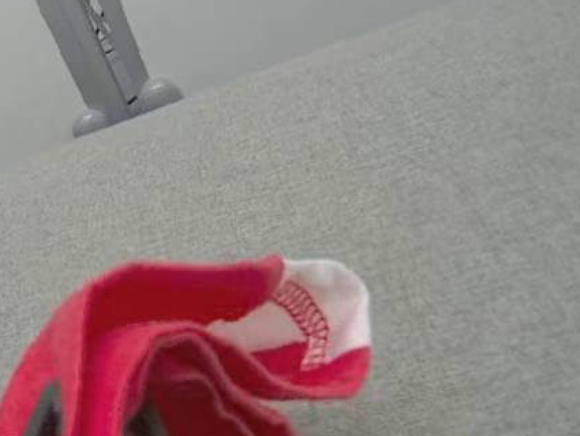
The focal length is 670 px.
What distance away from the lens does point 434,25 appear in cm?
35.8

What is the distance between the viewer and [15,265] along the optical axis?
0.926ft

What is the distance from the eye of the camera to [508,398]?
191mm

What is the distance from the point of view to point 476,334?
0.209 m

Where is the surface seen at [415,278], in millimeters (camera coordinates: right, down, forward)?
(37, 20, 230)

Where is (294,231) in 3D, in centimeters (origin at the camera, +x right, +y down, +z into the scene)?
(0.1, 0.5, 25.9)

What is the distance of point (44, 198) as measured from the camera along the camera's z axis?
0.325 metres

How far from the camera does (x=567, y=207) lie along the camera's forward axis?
0.794ft

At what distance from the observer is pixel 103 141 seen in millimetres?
360

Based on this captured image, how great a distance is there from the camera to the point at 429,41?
1.136 ft

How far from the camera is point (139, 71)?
0.649 meters
